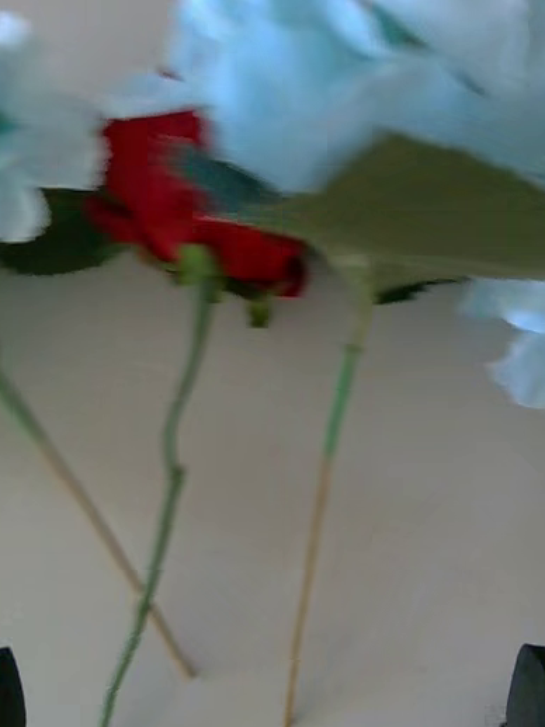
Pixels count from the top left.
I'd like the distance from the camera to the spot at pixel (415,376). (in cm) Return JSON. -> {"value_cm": 23.1}
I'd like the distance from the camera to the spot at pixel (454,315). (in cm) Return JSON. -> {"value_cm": 22.9}
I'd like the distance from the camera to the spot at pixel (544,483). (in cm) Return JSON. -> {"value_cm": 22.4}
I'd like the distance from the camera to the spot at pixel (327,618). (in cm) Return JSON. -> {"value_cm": 23.5}
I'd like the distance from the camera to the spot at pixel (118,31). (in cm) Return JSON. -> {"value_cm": 24.6}
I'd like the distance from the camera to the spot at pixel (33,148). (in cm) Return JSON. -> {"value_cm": 17.2}
